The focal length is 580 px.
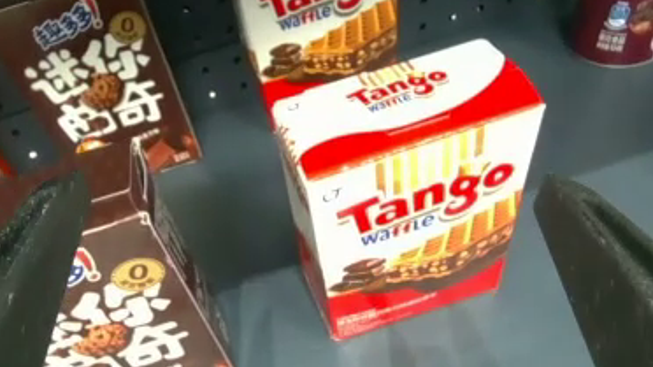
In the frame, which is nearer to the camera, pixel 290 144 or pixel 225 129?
pixel 290 144

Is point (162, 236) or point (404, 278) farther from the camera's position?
point (404, 278)

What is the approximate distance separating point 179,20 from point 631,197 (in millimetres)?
314

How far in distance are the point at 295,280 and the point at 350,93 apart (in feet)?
0.482

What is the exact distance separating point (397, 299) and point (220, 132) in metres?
0.208

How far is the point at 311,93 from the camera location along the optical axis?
9.59 inches

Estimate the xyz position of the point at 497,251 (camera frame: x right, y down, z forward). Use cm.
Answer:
(8.8, 3.6, 30.5)

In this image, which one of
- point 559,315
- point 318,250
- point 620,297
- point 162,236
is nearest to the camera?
point 620,297

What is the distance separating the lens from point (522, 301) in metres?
0.328

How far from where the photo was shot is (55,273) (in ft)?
0.342

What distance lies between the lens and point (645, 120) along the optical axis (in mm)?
410

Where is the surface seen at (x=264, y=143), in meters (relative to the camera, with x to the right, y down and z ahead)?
(-0.047, -0.030, 0.430)

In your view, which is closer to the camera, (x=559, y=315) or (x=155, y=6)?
(x=559, y=315)

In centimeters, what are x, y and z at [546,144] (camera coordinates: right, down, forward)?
(14.6, -2.5, 40.3)

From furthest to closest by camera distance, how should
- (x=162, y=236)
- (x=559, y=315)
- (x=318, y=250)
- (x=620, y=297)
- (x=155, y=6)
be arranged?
(x=155, y=6) → (x=559, y=315) → (x=318, y=250) → (x=162, y=236) → (x=620, y=297)

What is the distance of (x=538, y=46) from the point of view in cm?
46.9

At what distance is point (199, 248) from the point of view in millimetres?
372

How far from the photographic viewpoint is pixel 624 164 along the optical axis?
1.271 ft

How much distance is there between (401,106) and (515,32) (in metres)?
0.289

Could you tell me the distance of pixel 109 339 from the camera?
0.779ft

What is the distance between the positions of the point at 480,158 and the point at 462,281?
0.313 ft

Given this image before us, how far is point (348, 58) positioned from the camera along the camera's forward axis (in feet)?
1.345

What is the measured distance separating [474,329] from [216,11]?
0.270 metres
